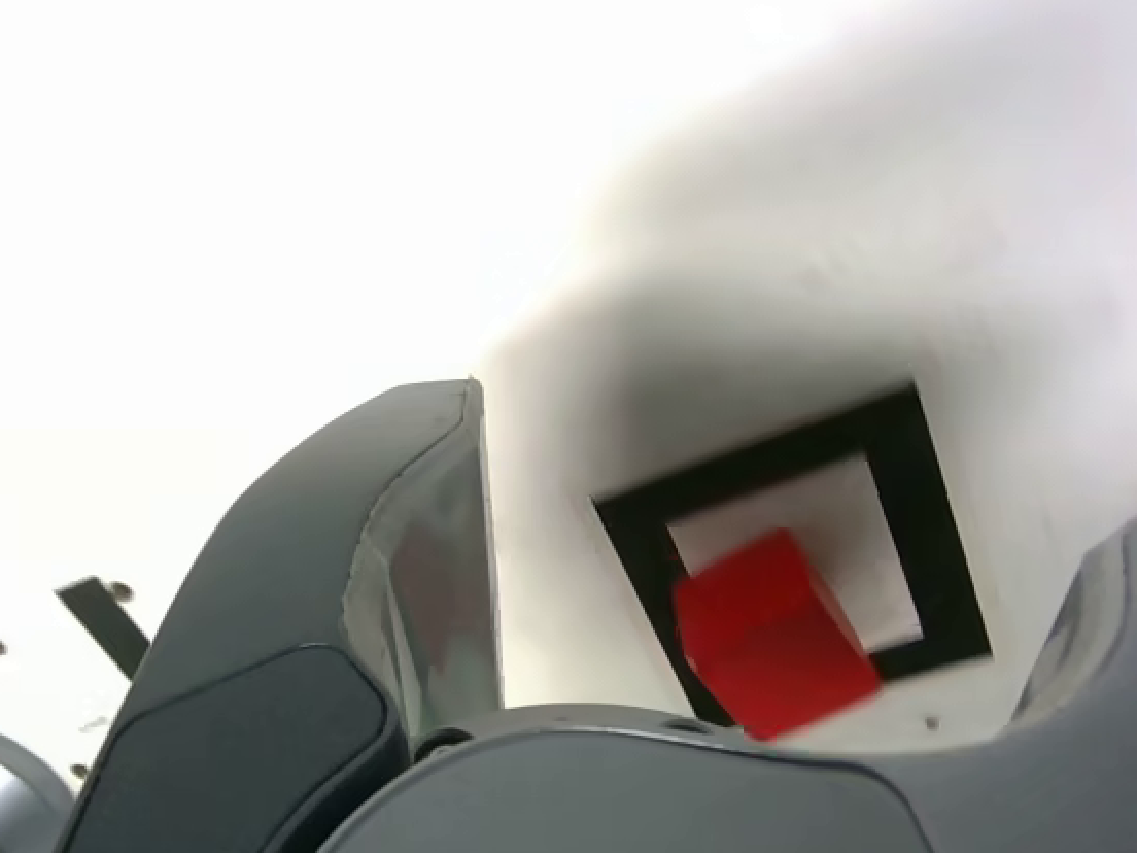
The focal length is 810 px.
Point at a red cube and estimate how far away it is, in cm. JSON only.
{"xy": [773, 629], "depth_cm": 22.3}
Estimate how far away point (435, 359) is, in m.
0.23
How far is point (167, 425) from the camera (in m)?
0.25
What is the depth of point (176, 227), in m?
0.23
